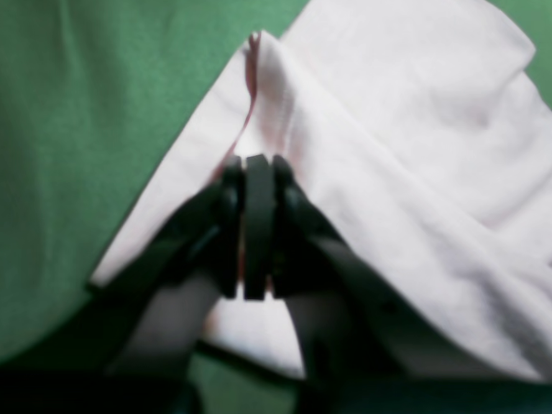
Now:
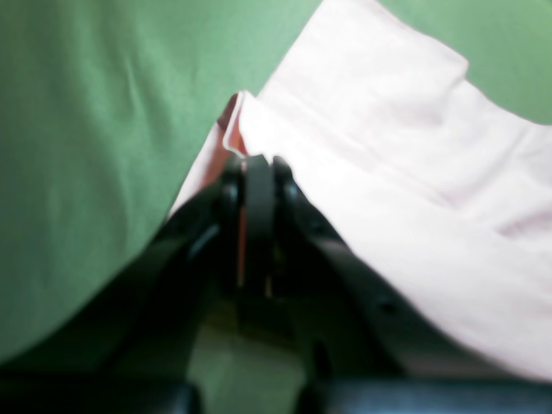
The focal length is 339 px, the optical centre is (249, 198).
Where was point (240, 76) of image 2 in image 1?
[237, 31]
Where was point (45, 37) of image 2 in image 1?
out of view
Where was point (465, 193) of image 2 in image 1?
[498, 220]
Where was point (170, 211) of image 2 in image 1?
[115, 230]
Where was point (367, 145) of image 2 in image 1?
[394, 150]
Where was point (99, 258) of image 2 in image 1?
out of view
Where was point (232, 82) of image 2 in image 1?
[223, 39]
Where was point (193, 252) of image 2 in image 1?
on the gripper
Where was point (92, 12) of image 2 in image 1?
out of view
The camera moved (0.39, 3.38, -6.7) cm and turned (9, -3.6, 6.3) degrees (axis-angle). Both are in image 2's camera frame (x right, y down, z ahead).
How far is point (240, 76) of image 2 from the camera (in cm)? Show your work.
Match in image 1: (237, 31)
Lens distortion: small
Corrected for the turn = (237, 31) rotated by (-9, 3.6, -6.3) degrees = (244, 94)
Shift in y = 94 - 76 = 18 px
Pixels from centre = 94 - 198 = -104 px
Depth = (focal length * move down - pixels from centre * move ahead) / shift = (339 * 3.38 - (-104) * (-6.7)) / 18 = (1145.82 - 696.8) / 18 = 449.02 / 18 = 24.9 cm
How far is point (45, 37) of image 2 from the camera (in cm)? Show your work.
Match in image 1: out of view, so can't triangulate
Estimated depth ~ 20.9 cm
